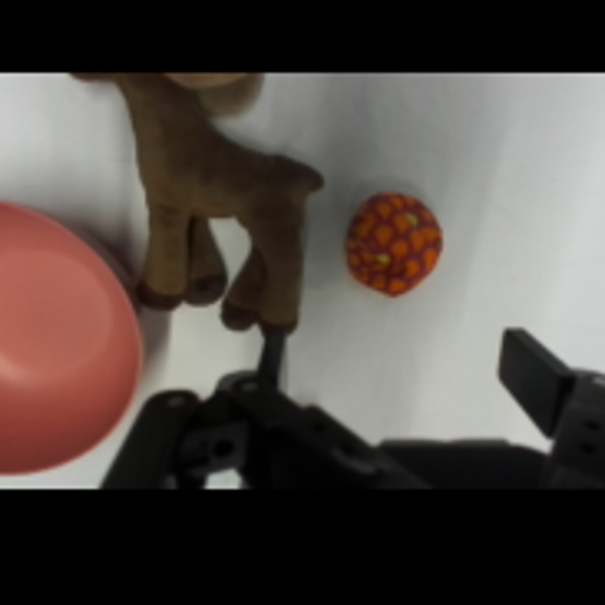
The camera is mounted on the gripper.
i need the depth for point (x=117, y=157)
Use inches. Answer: 10.8 inches
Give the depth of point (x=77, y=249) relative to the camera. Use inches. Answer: 11.0 inches
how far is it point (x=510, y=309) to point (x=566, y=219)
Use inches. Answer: 3.2 inches
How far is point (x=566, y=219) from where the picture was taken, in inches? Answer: 11.6 inches
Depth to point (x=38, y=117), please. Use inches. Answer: 10.5 inches
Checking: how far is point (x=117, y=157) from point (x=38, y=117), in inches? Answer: 2.1 inches
